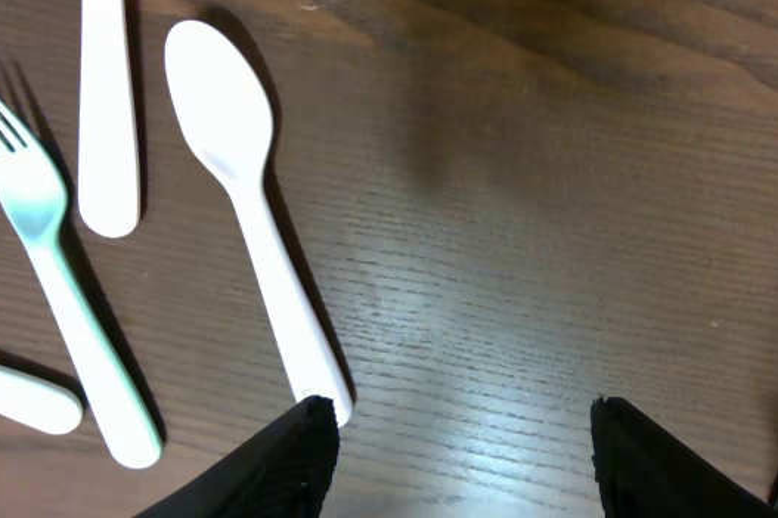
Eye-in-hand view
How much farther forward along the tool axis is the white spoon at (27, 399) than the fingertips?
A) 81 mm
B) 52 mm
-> A) 81 mm
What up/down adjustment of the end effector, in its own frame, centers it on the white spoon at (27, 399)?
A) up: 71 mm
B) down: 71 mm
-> B) down: 71 mm
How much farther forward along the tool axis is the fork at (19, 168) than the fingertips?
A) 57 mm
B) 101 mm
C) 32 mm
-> B) 101 mm
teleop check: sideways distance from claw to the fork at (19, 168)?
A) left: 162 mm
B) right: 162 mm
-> A) left: 162 mm
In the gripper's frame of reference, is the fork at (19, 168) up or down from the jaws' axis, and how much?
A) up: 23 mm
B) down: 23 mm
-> A) up: 23 mm
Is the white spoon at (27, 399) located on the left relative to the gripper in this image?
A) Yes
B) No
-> A) Yes
